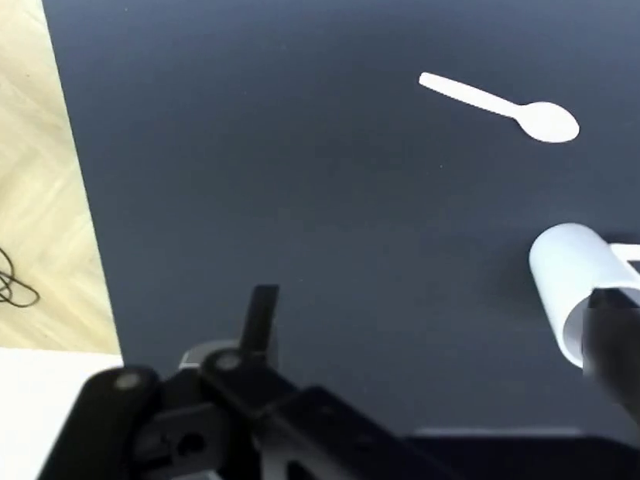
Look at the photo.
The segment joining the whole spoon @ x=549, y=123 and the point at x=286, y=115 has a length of 0.237 m.
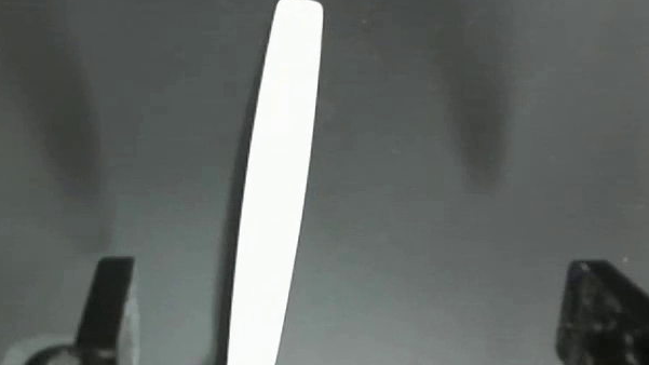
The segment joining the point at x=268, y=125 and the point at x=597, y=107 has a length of 0.074 m.
